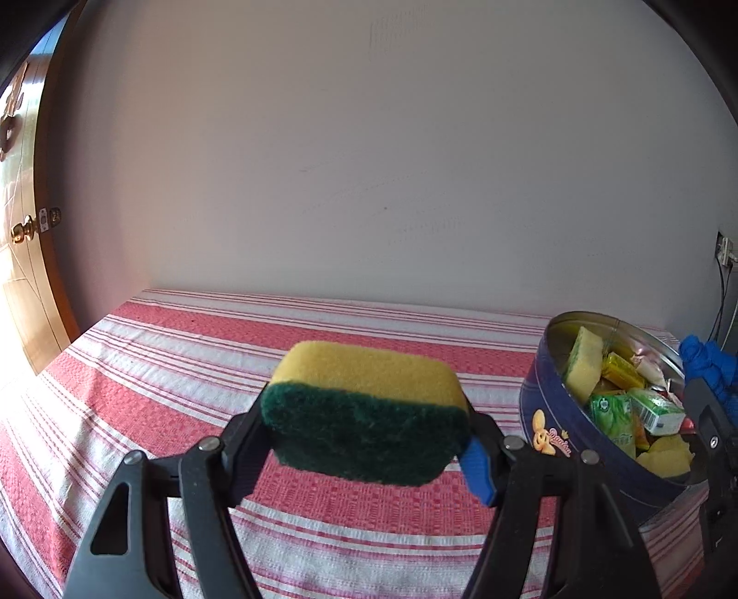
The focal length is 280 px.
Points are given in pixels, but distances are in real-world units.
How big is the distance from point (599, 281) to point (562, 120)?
0.874 feet

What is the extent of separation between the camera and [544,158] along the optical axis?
0.924 feet

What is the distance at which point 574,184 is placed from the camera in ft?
0.94

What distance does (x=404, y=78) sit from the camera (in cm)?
26.2

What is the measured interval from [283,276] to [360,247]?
0.13 meters

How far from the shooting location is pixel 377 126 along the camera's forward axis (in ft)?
1.00

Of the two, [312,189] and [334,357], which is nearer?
[334,357]

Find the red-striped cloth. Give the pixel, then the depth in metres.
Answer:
[185, 369], 0.259 metres

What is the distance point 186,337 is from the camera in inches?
12.25

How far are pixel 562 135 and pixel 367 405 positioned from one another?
425mm

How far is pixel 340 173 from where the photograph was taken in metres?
0.34

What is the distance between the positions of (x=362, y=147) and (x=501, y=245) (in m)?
0.23

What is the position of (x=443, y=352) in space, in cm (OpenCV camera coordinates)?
(9.1, 4.2, 30.8)

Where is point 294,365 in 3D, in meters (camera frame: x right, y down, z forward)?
(-0.023, 0.017, 0.090)

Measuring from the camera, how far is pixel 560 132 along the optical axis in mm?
255

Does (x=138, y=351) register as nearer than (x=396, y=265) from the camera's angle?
Yes

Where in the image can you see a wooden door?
[23, 277]

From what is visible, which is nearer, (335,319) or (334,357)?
(334,357)

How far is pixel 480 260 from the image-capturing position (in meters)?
0.37

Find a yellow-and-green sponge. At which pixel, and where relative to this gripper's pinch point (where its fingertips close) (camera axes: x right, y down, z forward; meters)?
(367, 406), offset (0.001, -0.008, -0.051)
